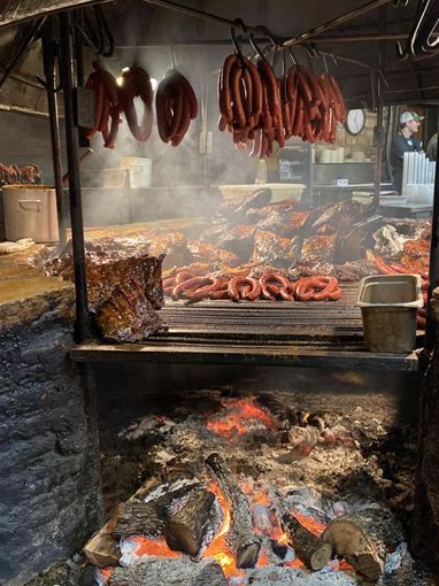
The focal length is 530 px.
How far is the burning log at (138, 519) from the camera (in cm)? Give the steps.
Opposite edges: (114, 522), (163, 522)
Real size ~ 30.8 cm
Size in the image = 163 - 114 = 49 px
Distance from the camera = focal length * real size / size in the image = 530 * 30.8 / 49 = 333.1 cm
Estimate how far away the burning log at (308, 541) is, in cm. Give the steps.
Opposite edges: (281, 520), (330, 560)
Real size ~ 37.5 cm
Size in the image = sqrt((330 - 281)**2 + (560 - 520)**2) = 63 px
Distance from the camera = focal length * real size / size in the image = 530 * 37.5 / 63 = 315.5 cm
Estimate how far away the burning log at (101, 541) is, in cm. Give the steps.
Opposite edges: (115, 508), (116, 564)
Real size ~ 34.2 cm
Size in the image = sqrt((116 - 115)**2 + (564 - 508)**2) = 56 px
Distance from the camera = focal length * real size / size in the image = 530 * 34.2 / 56 = 323.7 cm
